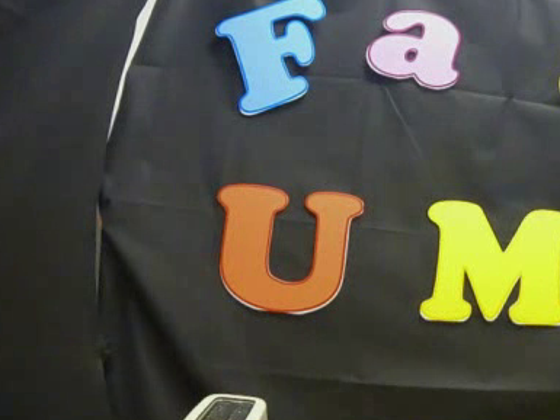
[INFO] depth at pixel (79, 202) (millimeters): 838
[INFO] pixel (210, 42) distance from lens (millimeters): 1020
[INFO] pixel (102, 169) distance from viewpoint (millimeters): 895
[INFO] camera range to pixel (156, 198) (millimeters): 954
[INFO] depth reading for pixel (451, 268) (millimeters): 868
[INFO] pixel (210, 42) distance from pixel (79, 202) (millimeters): 494
